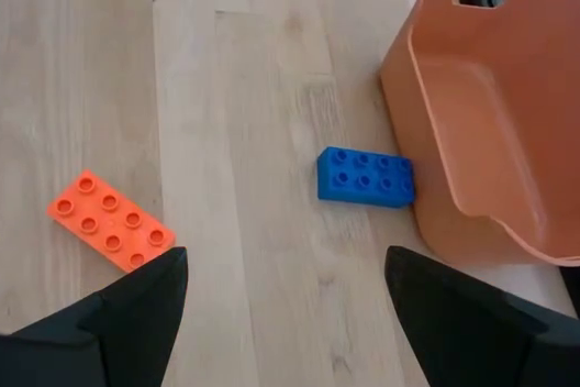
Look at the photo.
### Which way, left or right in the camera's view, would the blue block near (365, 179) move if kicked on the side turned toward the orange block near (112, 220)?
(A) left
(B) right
B

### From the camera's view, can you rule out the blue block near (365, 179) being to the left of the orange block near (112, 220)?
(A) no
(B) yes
B

